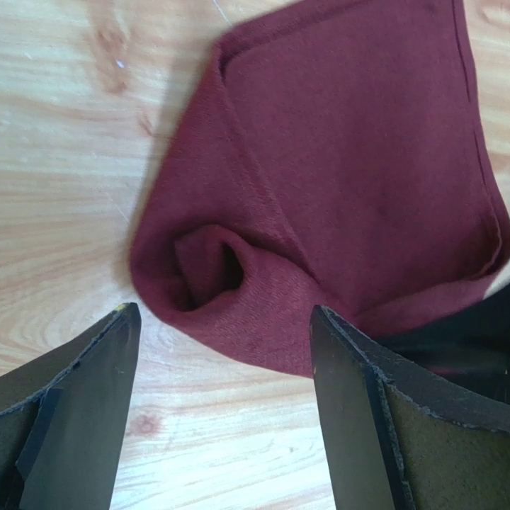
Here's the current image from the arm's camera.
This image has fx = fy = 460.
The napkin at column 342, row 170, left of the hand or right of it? right
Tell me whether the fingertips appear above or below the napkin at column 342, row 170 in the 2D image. below
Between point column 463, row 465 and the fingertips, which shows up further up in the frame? the fingertips
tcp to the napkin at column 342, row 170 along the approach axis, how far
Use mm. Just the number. 120
